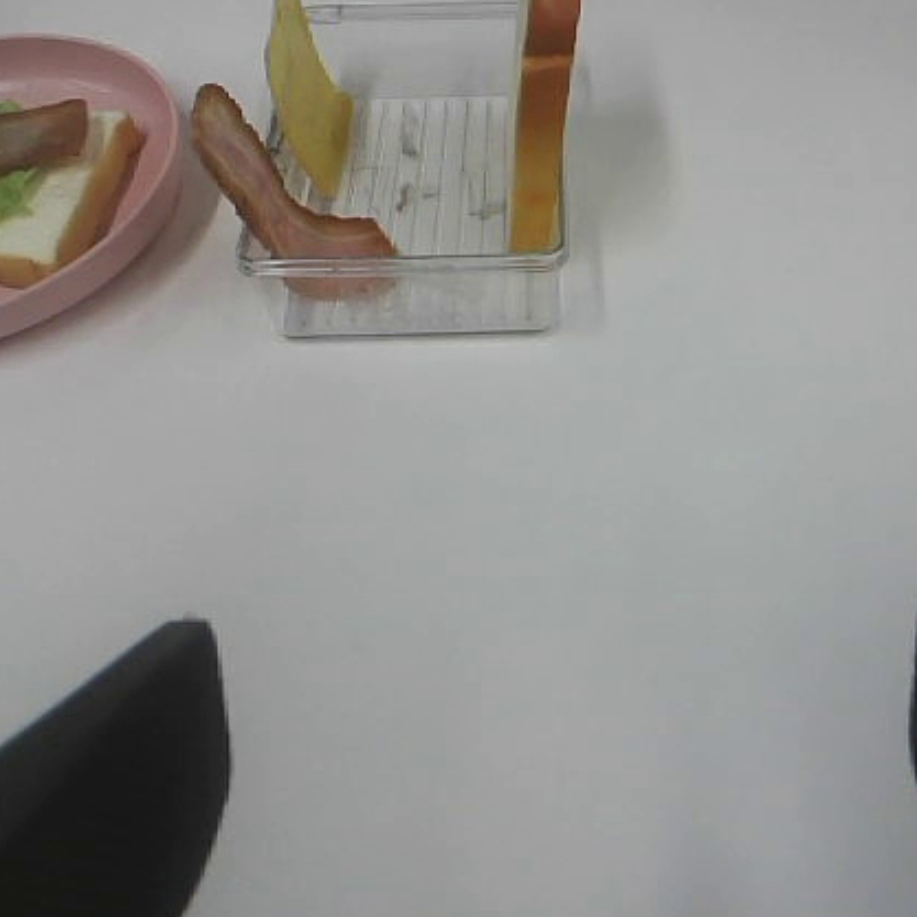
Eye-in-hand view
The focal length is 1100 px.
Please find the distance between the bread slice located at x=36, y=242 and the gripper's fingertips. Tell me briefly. Around 43.7 cm to the bread slice located at x=36, y=242.
